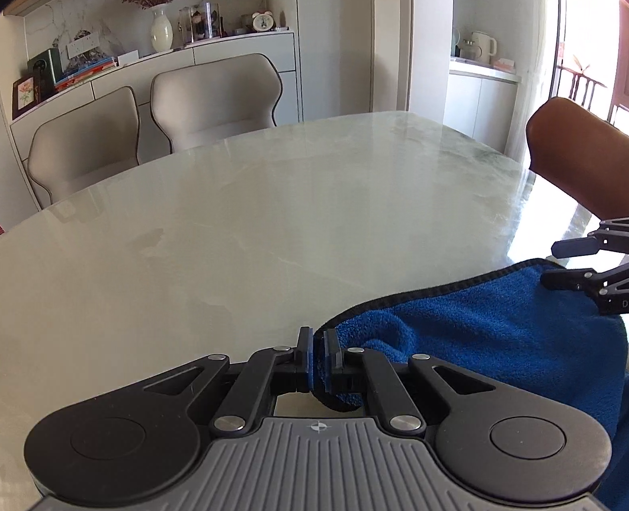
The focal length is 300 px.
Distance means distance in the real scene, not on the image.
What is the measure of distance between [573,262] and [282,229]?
1.027ft

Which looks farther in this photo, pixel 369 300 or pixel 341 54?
pixel 341 54

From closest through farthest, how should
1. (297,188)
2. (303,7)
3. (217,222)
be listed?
(217,222)
(297,188)
(303,7)

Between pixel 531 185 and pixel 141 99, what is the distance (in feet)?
4.08

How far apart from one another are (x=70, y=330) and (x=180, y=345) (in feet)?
0.40

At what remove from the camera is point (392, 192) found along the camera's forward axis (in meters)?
0.33

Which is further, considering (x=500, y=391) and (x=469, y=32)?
(x=469, y=32)

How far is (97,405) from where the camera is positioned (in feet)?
0.18

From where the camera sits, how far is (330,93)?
1.26 m

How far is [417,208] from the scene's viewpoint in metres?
0.30

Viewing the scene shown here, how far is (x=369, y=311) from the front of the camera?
18.8cm

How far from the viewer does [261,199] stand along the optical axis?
32.2cm

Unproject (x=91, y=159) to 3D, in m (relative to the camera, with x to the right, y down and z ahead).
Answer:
(-0.748, -0.330, 0.765)

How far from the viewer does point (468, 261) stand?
0.24m

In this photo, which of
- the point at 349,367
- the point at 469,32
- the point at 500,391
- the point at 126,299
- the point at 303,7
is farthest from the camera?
the point at 469,32

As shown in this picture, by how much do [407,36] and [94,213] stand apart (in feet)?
4.16

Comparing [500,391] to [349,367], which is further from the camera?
[349,367]

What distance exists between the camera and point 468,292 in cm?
20.2

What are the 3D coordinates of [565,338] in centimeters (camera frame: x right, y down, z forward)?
(17.6, 5.7, 14.9)

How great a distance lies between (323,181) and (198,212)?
0.15m

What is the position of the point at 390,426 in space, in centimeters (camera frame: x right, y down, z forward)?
(1.7, 3.7, 5.6)

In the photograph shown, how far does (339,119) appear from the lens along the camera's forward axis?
54.6 centimetres

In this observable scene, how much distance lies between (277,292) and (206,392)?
0.15m
